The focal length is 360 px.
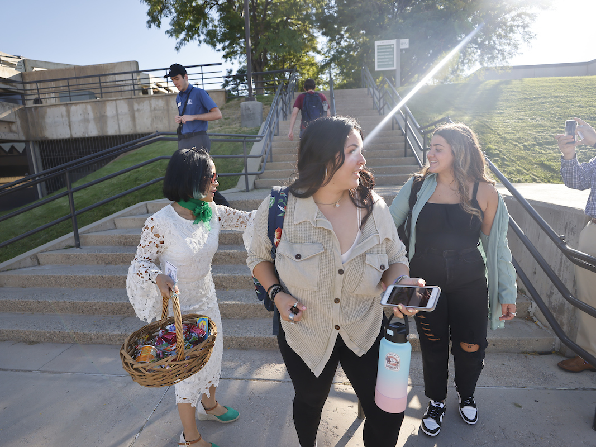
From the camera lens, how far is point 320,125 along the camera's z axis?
1.58 meters

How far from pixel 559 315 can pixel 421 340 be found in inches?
67.5

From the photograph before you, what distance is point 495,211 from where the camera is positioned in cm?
219

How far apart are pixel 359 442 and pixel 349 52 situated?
2155 cm

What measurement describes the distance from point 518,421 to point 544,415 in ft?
0.66

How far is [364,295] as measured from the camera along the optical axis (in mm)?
1648

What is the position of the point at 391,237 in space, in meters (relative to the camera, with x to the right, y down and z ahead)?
(0.44, 0.06, 1.67)

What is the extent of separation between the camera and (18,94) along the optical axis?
1648 cm

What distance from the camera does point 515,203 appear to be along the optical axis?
3.81m

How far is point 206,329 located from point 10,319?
3.35 metres

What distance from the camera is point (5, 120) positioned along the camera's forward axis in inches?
581

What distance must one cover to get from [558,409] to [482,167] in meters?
1.74

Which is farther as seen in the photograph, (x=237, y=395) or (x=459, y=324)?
(x=237, y=395)

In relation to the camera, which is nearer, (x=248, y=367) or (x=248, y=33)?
(x=248, y=367)

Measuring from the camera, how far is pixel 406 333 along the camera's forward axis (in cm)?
140

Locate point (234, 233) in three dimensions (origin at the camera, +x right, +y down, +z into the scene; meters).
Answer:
(-0.81, 0.12, 4.51)

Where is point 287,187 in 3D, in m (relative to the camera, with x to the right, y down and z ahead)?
(-0.05, -0.17, 1.73)

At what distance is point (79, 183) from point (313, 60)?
17.8 metres

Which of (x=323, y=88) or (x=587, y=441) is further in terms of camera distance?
(x=323, y=88)

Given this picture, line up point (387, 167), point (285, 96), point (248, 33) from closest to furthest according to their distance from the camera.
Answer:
point (387, 167) < point (248, 33) < point (285, 96)

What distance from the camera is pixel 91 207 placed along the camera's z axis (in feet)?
15.9

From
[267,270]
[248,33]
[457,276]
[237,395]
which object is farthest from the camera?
[248,33]

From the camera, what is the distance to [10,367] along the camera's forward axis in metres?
3.22
